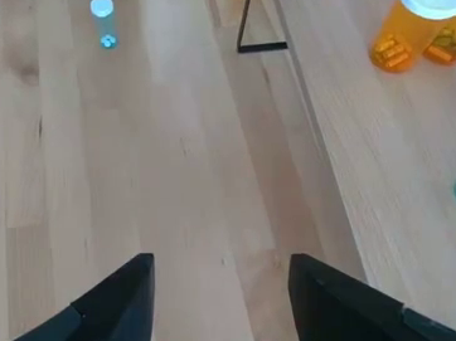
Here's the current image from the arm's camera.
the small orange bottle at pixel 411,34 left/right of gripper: Right.
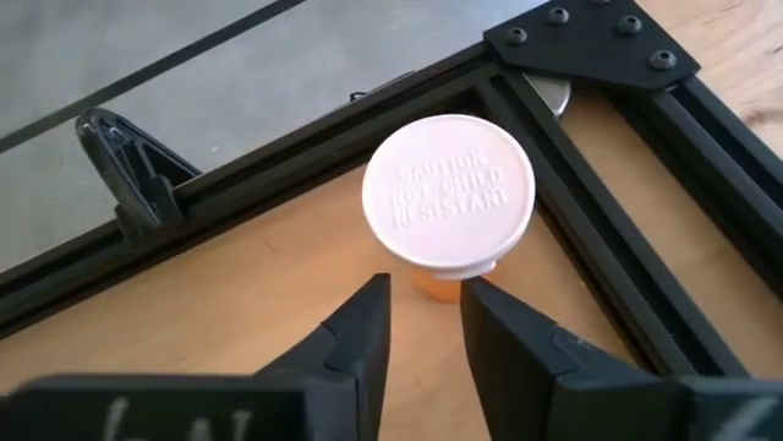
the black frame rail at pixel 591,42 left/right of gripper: Right.
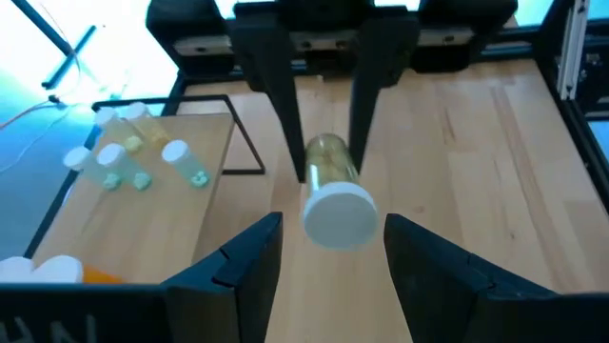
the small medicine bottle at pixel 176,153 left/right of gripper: Left.
